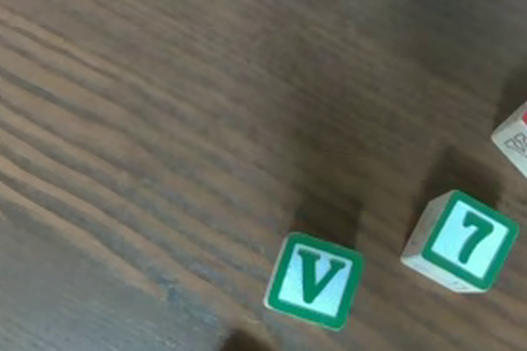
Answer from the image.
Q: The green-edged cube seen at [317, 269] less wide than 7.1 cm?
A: Yes
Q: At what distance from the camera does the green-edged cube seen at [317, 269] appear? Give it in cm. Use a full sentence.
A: Seen from the camera, the green-edged cube seen at [317, 269] lies at a depth of 23.3 cm.
